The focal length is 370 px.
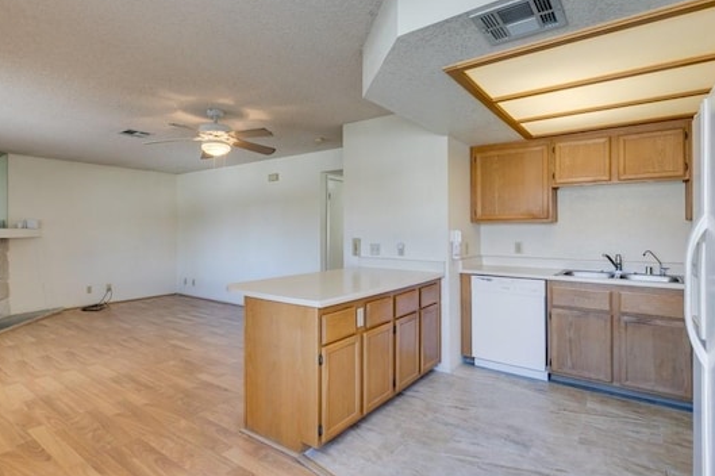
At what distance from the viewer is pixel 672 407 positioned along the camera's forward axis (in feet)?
9.60

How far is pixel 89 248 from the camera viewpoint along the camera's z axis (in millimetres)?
6168

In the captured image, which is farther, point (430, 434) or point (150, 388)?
point (150, 388)

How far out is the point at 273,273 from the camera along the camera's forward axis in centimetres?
587

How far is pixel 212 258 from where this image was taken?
6.78 m

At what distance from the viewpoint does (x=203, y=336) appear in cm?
460

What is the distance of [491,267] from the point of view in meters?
4.02

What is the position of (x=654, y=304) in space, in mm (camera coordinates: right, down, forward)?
(2183, 487, 2924)

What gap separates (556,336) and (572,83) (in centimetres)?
201

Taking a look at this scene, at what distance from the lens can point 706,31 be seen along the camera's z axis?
71.5 inches

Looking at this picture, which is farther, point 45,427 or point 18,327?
point 18,327

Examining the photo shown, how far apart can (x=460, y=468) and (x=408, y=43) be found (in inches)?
88.1

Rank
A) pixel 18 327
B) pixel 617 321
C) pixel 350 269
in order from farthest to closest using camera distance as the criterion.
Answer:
pixel 18 327, pixel 350 269, pixel 617 321

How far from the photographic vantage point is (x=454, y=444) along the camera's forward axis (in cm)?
237

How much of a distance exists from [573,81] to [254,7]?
6.44ft

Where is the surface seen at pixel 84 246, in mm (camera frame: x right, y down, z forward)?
(-4638, 144, 6098)

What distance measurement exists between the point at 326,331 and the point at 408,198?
1885 millimetres

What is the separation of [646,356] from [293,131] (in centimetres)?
385

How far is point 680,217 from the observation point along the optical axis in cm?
332

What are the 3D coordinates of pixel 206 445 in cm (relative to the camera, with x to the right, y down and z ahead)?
(-94, 127, 230)

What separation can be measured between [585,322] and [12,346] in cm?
588

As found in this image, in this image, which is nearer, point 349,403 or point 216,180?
point 349,403

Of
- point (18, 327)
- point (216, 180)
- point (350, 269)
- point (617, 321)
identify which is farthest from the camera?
point (216, 180)
